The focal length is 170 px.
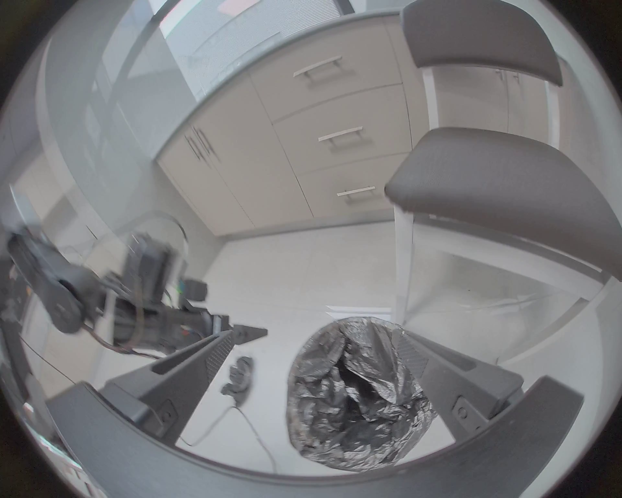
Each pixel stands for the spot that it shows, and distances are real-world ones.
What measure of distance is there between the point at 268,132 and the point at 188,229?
0.811 metres

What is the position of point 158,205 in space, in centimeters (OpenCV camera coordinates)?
(-88.2, -26.1, 75.4)

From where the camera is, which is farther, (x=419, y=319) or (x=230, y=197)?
(x=230, y=197)

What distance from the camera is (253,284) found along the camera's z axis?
0.809 metres

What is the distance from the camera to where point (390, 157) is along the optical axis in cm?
50.4

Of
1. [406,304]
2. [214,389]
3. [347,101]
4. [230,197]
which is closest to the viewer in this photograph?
[406,304]

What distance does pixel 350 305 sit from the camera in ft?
1.824

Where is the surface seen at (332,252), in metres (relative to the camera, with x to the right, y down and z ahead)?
(0.103, 0.009, 0.765)

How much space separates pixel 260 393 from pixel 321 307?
36.6cm

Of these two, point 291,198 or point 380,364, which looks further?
point 291,198

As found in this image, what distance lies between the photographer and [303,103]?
0.435m

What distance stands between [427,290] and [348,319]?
37.3 cm

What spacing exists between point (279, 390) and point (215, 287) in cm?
70.9

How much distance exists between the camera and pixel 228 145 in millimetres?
595

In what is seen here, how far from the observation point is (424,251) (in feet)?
1.884

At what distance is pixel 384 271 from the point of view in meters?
0.592

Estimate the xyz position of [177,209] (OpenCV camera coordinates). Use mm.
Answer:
(-827, -252, 866)

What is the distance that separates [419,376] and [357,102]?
2.027 ft

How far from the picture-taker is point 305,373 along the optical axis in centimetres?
26.0

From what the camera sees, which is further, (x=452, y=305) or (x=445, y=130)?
(x=452, y=305)

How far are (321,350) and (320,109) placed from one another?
65.3 cm

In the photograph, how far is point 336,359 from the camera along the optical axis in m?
0.275

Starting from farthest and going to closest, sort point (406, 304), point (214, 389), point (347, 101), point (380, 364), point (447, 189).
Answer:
point (214, 389), point (347, 101), point (406, 304), point (380, 364), point (447, 189)
